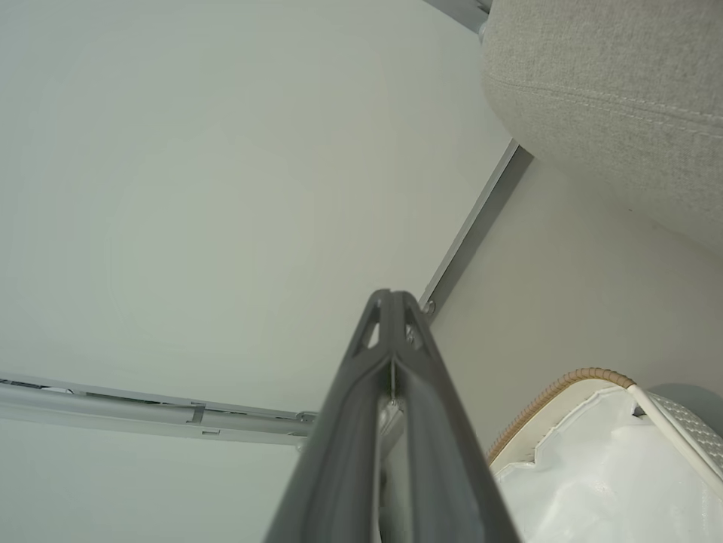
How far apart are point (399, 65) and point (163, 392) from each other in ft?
2.920

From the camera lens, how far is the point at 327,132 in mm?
651

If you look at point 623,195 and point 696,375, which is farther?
point 696,375

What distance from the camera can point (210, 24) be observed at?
548mm

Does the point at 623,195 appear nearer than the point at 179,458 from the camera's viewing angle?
Yes

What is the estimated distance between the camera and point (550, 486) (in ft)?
1.482

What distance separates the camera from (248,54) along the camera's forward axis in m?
0.576

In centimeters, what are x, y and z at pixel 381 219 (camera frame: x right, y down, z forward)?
(4.1, -10.4, 75.1)

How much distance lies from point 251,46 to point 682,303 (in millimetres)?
695

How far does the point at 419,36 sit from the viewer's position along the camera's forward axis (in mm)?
589

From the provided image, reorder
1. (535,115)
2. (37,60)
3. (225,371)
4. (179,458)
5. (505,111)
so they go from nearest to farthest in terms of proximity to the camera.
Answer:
(535,115) < (505,111) < (37,60) < (179,458) < (225,371)

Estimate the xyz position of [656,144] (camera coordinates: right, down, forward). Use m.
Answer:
(0.163, -0.070, 0.193)

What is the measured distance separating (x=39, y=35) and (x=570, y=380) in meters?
0.830

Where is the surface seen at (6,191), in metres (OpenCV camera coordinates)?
(-0.592, -0.134, 0.617)

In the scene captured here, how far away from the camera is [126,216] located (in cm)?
67.7

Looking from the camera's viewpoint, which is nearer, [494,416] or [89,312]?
[494,416]

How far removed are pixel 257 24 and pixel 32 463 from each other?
0.832 m

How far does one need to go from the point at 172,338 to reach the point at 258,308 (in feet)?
0.676

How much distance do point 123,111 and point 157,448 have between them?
0.634 meters

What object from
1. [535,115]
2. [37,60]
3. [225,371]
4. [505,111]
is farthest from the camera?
[225,371]

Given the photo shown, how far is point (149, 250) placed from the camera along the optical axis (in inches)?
28.26

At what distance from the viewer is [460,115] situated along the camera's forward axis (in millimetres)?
660

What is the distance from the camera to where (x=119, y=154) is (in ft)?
2.041
